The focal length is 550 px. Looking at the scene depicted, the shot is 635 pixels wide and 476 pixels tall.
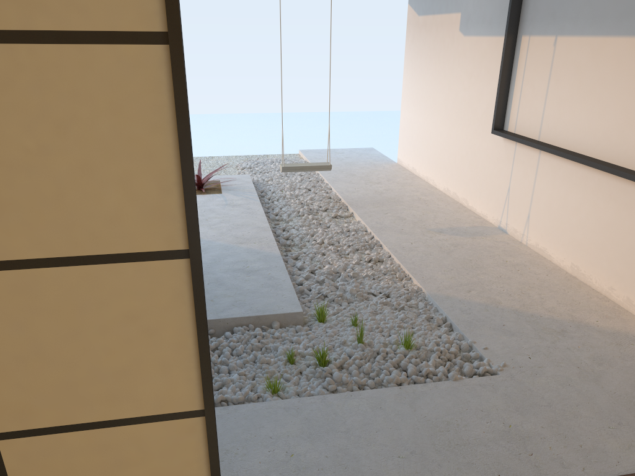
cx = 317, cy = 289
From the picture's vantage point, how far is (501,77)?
4.21 meters

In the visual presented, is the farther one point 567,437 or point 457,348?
point 457,348

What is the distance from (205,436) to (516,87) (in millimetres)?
4109

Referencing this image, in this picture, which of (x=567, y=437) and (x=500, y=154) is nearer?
(x=567, y=437)

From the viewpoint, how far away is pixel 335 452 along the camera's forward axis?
2.12 meters

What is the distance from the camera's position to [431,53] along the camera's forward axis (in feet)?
18.5

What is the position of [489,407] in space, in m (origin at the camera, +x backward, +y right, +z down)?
(-2.38, 0.75, 0.51)

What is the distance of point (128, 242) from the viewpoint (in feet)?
2.31

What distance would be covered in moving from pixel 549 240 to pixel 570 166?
55cm

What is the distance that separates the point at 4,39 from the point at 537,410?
2.33 metres

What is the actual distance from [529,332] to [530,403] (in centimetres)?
68

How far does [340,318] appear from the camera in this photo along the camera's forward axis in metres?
3.13

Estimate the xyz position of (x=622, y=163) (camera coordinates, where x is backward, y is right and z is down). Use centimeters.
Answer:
(-317, 176, -73)

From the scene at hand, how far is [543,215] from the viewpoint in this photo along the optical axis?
13.1 ft

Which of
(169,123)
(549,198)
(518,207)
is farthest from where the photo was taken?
(518,207)

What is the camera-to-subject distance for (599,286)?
3463mm

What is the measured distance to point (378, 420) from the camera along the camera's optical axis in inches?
90.4

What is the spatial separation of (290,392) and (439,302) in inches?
48.9

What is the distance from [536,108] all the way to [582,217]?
0.93m

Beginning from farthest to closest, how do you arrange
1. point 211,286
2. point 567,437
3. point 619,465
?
point 211,286, point 567,437, point 619,465

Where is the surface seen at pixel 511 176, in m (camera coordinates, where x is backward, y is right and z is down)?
(-4.36, 1.54, -0.90)

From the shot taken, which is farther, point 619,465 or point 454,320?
point 454,320

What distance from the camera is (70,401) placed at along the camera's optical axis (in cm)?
78
